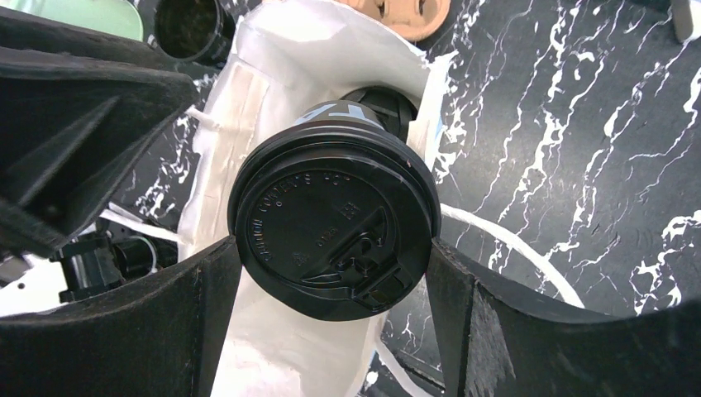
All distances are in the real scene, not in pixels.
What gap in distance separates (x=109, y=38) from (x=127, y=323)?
13.0 cm

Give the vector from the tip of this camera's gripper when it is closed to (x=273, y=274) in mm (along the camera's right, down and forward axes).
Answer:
(-25, 13, 4)

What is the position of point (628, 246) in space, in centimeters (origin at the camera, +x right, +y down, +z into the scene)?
(29.9, 4.8, 38.2)

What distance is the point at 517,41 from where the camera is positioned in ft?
1.31

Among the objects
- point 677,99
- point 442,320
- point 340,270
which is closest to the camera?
point 442,320

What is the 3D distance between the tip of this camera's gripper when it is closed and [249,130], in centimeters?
12.1

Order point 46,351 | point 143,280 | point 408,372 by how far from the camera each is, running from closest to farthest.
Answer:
point 46,351
point 143,280
point 408,372

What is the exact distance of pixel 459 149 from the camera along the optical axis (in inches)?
16.61

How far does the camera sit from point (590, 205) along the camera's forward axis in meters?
0.39

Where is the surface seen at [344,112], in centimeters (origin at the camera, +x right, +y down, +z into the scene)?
(-0.3, -4.3, 17.1)

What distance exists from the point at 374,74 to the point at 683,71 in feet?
1.09

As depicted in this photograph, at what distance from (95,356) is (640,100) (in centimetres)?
48.6

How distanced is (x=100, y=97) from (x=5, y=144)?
0.03 m

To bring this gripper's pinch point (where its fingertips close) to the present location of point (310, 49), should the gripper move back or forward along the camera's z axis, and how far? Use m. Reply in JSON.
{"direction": "forward", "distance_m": 0.088}

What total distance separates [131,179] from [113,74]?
493mm

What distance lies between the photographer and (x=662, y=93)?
368 mm

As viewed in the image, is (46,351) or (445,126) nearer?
(46,351)

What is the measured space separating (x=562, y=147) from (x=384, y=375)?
349 mm

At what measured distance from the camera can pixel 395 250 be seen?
0.14 metres

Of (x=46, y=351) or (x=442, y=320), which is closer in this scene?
(x=46, y=351)

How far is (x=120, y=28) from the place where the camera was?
0.49 metres

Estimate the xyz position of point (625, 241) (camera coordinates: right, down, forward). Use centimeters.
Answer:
(29.6, 4.2, 38.3)

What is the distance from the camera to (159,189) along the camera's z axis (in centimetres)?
53.3

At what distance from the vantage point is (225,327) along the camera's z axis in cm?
12.8

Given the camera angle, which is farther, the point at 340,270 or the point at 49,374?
the point at 340,270

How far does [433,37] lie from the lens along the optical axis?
42.3 cm

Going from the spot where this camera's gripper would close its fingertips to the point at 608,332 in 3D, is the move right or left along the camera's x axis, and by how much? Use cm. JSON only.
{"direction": "right", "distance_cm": 4.1}
